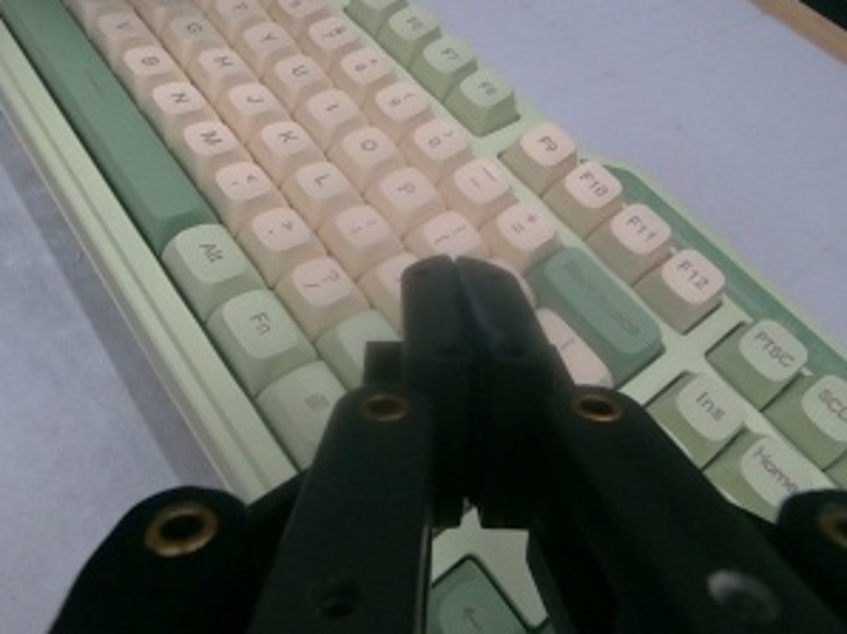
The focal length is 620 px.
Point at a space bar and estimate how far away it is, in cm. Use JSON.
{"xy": [154, 189], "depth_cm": 16.0}
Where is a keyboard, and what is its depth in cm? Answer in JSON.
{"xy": [285, 143], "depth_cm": 17.6}
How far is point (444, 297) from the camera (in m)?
0.092
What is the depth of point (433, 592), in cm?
12.0
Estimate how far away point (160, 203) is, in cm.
15.7
